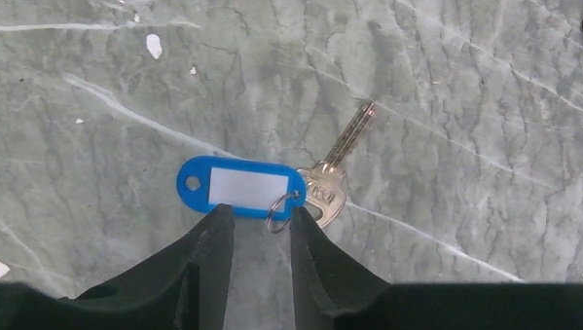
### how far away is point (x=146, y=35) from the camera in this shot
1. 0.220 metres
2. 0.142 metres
2.

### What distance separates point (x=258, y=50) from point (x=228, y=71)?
0.013 metres.

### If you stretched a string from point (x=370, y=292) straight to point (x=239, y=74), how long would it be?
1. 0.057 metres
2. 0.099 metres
2.

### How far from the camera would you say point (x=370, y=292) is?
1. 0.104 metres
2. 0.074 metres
2.

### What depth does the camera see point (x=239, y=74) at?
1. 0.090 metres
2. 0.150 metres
2.

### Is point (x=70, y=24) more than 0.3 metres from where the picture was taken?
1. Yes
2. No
2.

